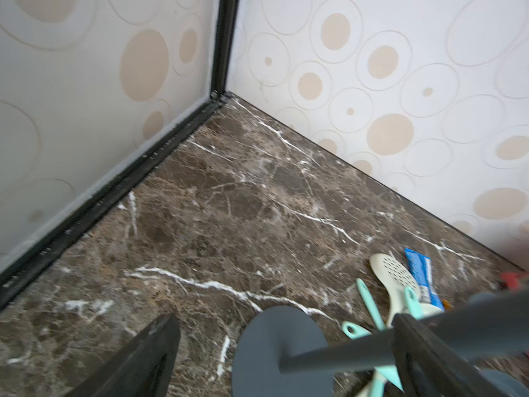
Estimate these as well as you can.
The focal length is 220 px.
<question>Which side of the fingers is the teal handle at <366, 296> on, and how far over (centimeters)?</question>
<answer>14.2 centimeters right</answer>
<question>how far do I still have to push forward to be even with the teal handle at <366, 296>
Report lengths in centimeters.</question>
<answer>20.6 centimeters</answer>
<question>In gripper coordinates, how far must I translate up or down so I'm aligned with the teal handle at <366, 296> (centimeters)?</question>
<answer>22.6 centimeters down</answer>
